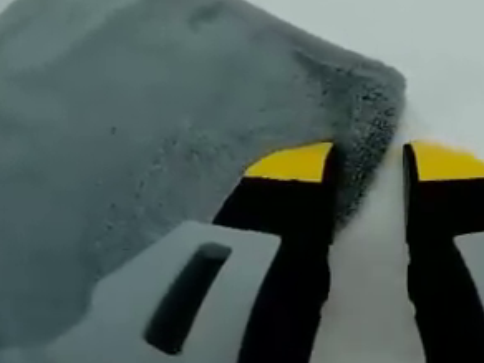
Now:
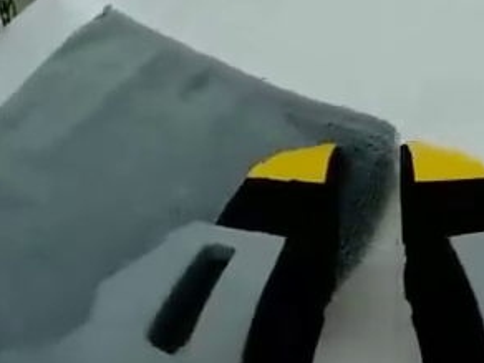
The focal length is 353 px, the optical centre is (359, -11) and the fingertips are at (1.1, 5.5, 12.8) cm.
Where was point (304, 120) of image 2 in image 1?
[313, 60]
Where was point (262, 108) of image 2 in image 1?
[272, 45]
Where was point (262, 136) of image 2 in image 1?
[270, 73]
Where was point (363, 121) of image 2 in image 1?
[375, 69]
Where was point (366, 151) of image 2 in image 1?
[375, 99]
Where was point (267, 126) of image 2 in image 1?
[276, 64]
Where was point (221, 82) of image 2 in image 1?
[232, 14]
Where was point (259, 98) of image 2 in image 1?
[270, 34]
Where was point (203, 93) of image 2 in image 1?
[212, 23]
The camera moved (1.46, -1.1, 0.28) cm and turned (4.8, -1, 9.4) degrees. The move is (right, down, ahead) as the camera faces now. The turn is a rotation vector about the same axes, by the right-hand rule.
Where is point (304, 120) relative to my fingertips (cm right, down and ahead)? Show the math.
In image 1: (313, 60)
Lens distortion: too large to triangulate
Depth: about 14.1 cm
Right of the camera: about -2.3 cm
Down from the camera: about 5.6 cm
From the fingertips = (right, down, depth) - fingertips = (-2.3, 5.6, 14.1) - (1.1, 5.5, 12.8) = (-3.4, 0.1, 1.3) cm
Between the fingers? maybe
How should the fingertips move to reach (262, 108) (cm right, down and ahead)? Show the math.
In image 1: (272, 45)
Lens distortion: too large to triangulate
Depth: about 16.1 cm
Right of the camera: about -4.7 cm
Down from the camera: about 5.8 cm
From the fingertips = (right, down, depth) - fingertips = (-4.7, 5.8, 16.1) - (1.1, 5.5, 12.8) = (-5.8, 0.3, 3.3) cm
Between the fingers? no
